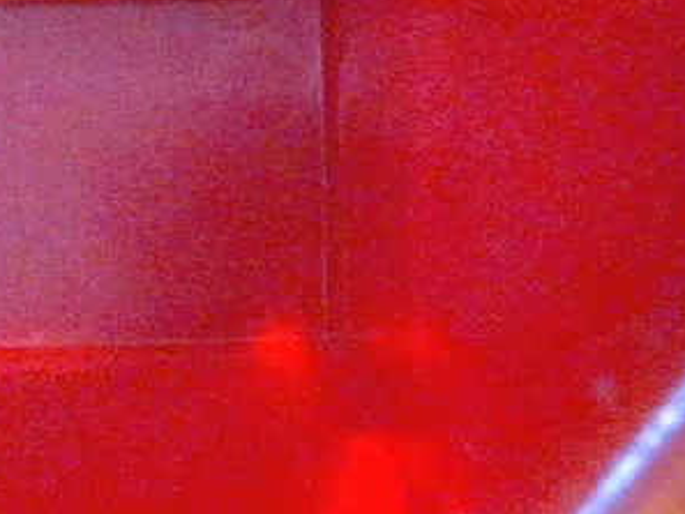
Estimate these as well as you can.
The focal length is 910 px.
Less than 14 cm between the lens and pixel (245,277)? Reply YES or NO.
YES
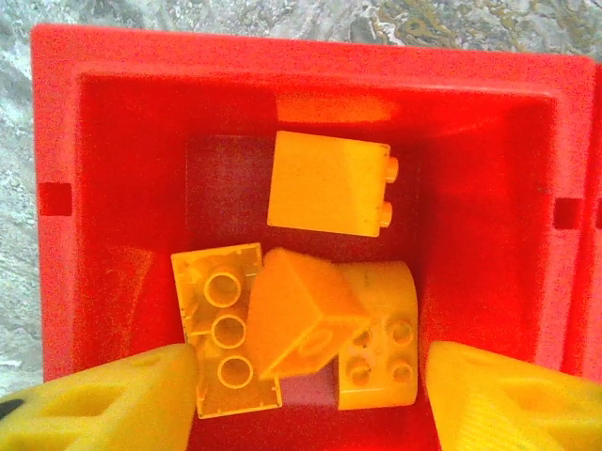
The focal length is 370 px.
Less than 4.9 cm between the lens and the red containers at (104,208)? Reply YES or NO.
NO
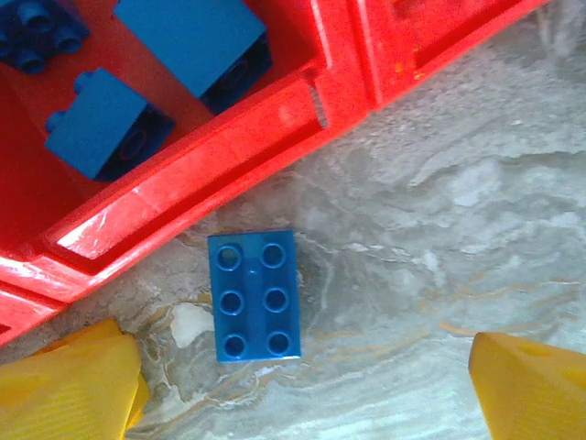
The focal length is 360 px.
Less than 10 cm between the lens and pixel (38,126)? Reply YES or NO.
NO
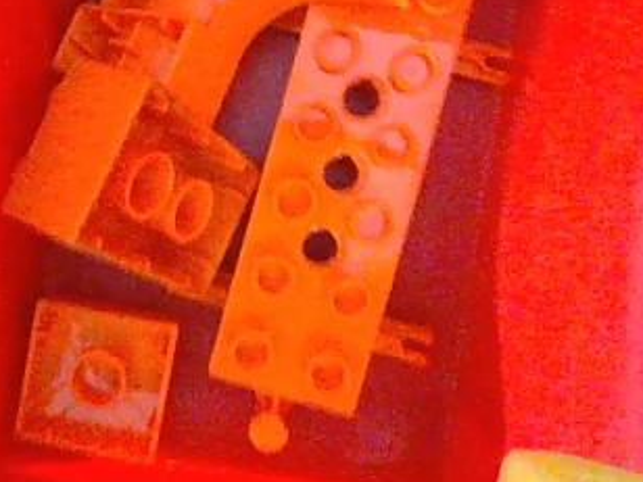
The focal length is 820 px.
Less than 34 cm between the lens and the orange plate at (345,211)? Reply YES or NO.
YES
